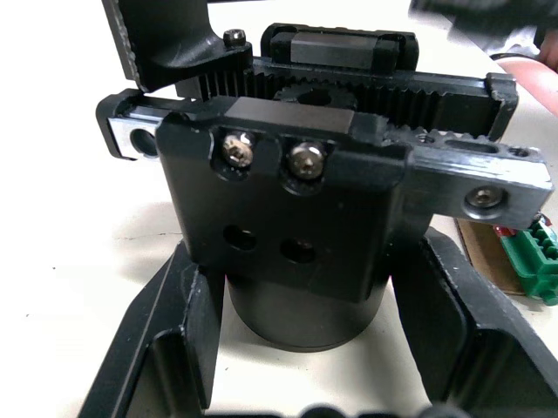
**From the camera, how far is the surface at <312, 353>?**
9.0 cm

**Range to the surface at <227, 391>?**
8.4 cm

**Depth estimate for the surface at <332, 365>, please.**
8.8 cm

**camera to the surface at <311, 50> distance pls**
7.2 cm

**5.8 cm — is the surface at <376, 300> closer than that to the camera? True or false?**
false

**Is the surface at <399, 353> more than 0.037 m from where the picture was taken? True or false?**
true

